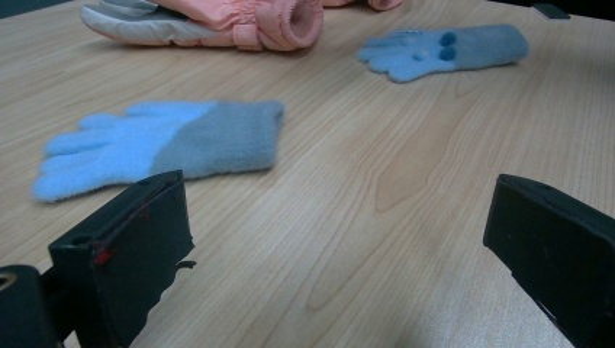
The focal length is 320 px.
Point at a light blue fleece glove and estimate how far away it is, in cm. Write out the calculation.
Location: (408, 54)
Edges: (360, 59), (527, 48)
Apparent size = √((527 - 360)² + (59 - 48)²) = 167 px
Physical size ≈ 13.4 cm
Depth = focal length × physical size / apparent size = 320 × 13.4 / 167 = 25.7 cm
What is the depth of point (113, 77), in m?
0.255
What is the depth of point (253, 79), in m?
0.249
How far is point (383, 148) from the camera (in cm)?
18.8
